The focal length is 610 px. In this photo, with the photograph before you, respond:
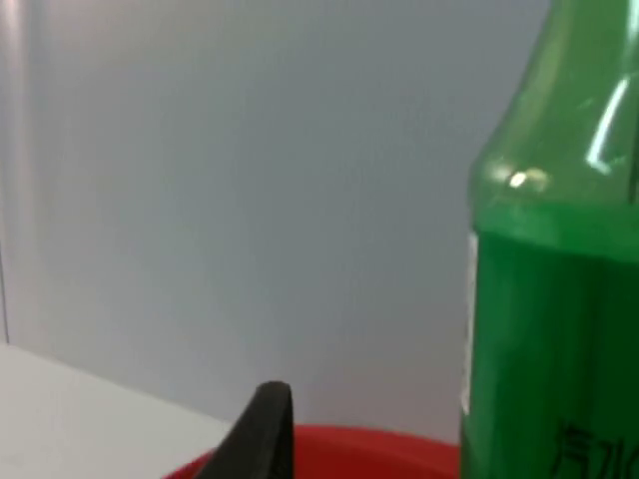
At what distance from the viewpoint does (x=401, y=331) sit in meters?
0.27

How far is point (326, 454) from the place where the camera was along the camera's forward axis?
0.28 meters

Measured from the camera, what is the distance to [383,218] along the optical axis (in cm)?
26.4

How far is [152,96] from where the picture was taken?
1.048ft

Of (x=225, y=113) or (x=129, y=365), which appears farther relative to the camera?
(x=129, y=365)

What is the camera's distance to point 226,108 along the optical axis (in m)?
0.30

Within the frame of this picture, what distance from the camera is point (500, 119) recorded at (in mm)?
234

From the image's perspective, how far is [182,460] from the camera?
0.32m

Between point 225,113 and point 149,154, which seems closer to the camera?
point 225,113

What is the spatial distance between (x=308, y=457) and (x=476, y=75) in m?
0.18

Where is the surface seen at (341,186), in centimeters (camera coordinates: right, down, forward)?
(1.0, -3.2, 27.1)

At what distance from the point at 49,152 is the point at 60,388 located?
0.15 metres

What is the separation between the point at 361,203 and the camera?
268 millimetres

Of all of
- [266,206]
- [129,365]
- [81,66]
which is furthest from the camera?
[129,365]

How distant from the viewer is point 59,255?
0.39m

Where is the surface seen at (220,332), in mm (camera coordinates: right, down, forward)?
(-53, 41, 327)

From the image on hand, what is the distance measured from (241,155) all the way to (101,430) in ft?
0.60

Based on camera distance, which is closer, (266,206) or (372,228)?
(372,228)

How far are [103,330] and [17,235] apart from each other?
9.4 cm

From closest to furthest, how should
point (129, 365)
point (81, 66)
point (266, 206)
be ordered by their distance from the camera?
point (266, 206)
point (81, 66)
point (129, 365)

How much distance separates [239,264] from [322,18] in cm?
12.5

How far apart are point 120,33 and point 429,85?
0.18 m

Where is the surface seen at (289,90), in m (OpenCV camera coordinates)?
(-0.013, -0.076, 0.276)
